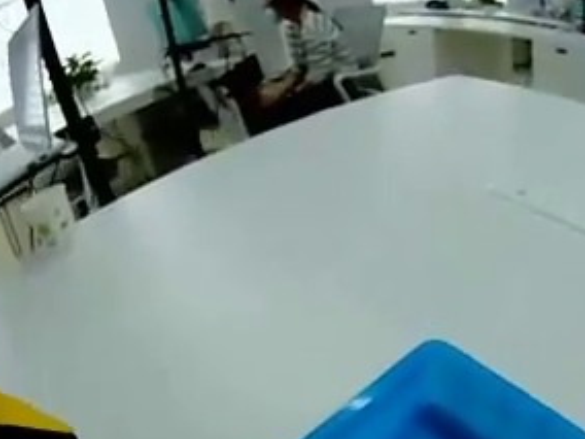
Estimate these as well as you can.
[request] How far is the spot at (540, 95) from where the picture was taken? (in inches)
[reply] Depth: 34.0 inches.
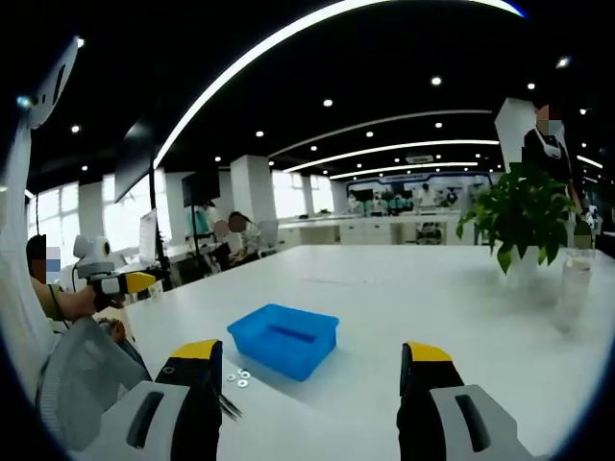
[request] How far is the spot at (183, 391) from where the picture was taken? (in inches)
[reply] Depth: 2.8 inches.
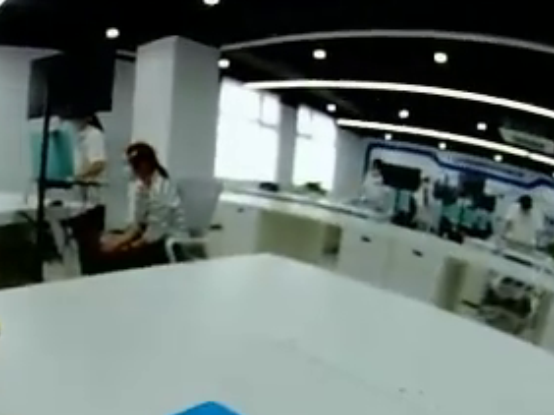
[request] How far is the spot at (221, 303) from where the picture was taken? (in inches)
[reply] Depth: 30.9 inches.
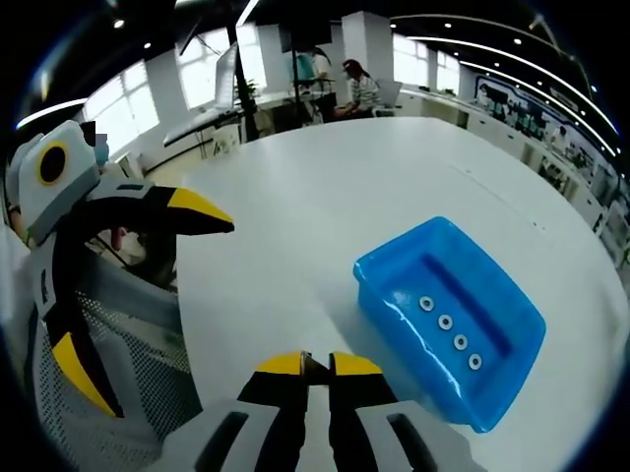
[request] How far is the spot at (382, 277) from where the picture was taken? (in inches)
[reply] Depth: 7.3 inches.
